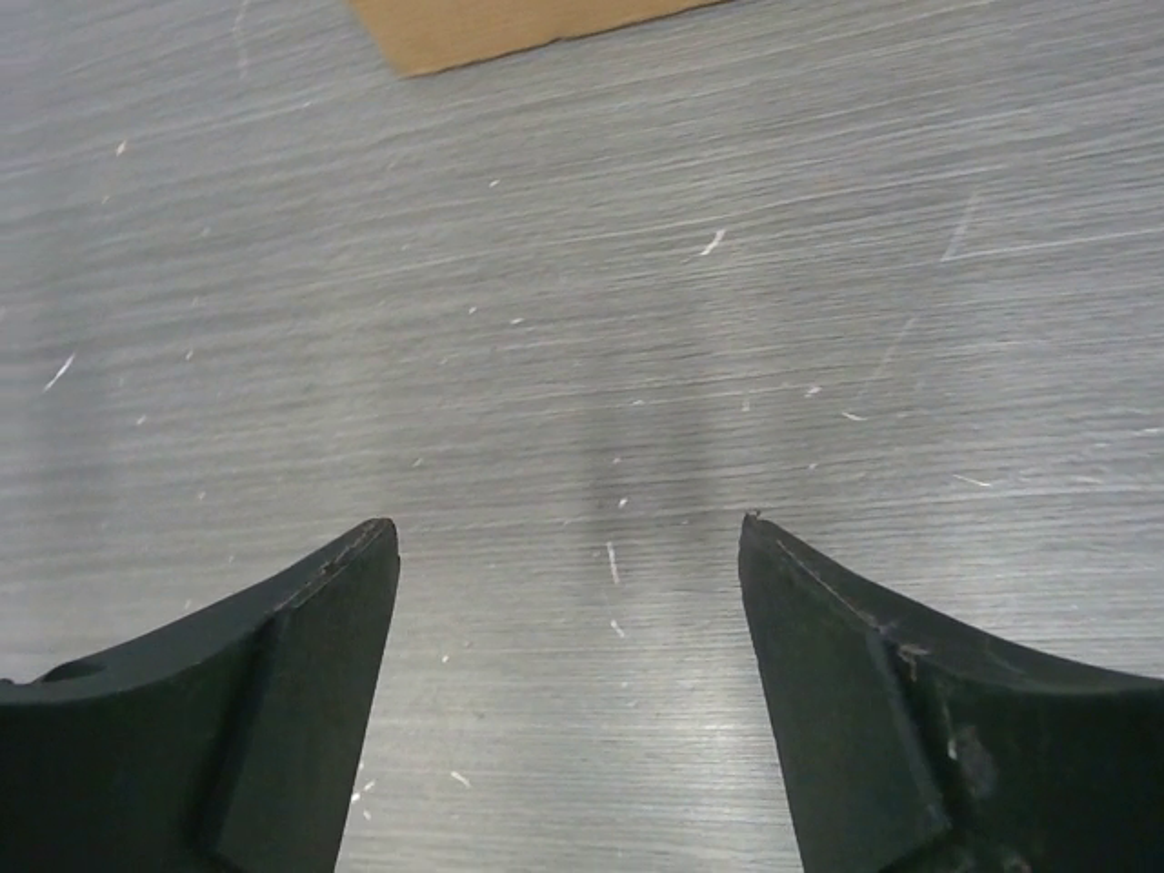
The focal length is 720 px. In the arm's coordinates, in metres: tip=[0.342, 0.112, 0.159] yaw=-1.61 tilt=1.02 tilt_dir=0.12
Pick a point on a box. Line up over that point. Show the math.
Box: pixel (422, 35)
Spot straight below the gripper: (658, 532)
Gap right in the picture: about -0.093 m
Gap up in the picture: about 0.214 m
Picture right, in the arm's axes = (cos(yaw), sin(yaw)) = (cos(-1.61), sin(-1.61)) = (-0.039, -0.999)
Picture up, in the arm's axes = (-sin(yaw), cos(yaw)) = (0.999, -0.039)
Move = gap right * picture right + gap up * picture up = -0.093 * (-0.039, -0.999) + 0.214 * (0.999, -0.039) = (0.217, 0.085) m
Target = tip + move = (0.342, 0.112) + (0.217, 0.085) = (0.559, 0.197) m
Distance to move = sqrt(0.217^2 + 0.085^2) = 0.233 m
Lined up already (within 0.02 m)? 0.233 >= 0.02, so no
